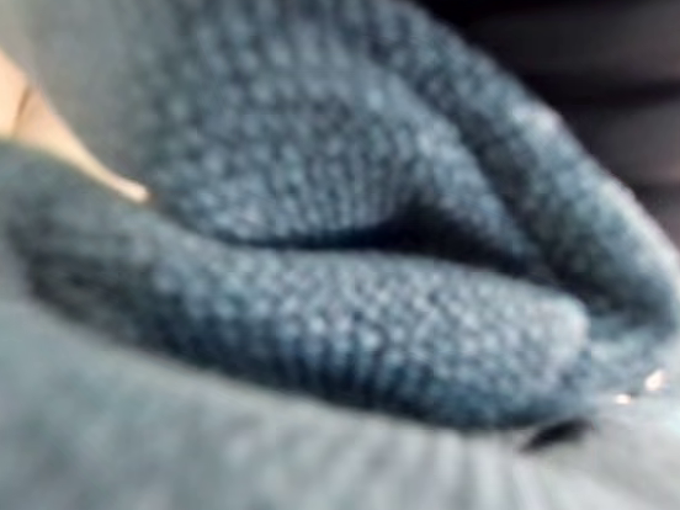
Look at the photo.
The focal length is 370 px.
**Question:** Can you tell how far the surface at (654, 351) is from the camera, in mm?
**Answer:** 54

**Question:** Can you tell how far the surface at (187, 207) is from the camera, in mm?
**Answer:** 51

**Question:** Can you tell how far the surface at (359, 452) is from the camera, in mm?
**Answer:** 38

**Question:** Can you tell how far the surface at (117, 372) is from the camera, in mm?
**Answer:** 39

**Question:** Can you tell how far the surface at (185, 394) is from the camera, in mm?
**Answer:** 39

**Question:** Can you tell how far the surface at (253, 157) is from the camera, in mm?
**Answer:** 51

